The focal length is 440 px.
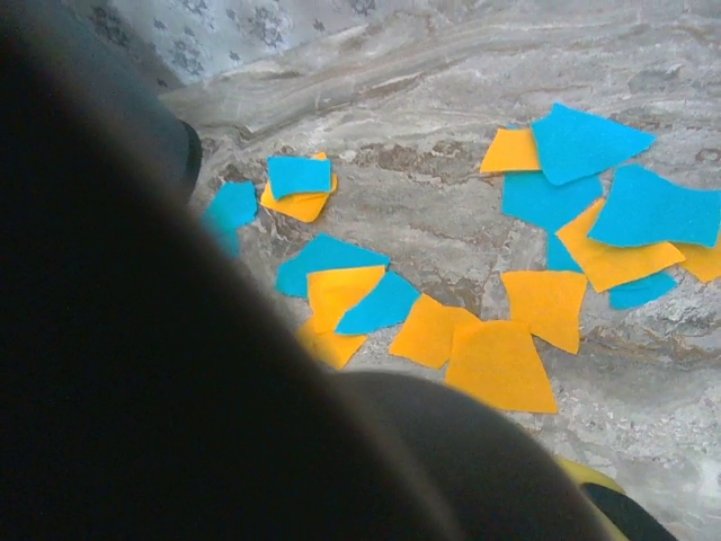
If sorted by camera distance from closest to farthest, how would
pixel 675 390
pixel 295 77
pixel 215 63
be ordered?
pixel 675 390 < pixel 295 77 < pixel 215 63

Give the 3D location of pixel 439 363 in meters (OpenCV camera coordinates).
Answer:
(0.050, 0.060, 0.283)

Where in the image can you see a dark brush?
(169, 338)

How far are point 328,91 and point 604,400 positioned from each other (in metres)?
0.376

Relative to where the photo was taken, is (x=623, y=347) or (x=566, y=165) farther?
(x=566, y=165)

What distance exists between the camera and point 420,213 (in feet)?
1.125

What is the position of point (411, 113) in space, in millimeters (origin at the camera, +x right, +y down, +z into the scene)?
(45, -142, 396)

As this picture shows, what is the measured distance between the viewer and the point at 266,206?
411mm

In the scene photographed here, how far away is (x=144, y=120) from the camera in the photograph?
428mm

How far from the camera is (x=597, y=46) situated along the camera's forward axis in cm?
35.1

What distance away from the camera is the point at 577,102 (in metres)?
0.334

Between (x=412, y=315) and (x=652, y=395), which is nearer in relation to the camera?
(x=652, y=395)

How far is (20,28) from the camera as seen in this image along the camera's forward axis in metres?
0.333

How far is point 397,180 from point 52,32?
0.303m

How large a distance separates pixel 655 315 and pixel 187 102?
55.2cm

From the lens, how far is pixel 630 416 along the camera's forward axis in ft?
0.761

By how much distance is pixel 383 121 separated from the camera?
40.5 centimetres

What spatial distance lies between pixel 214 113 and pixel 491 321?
0.415 m
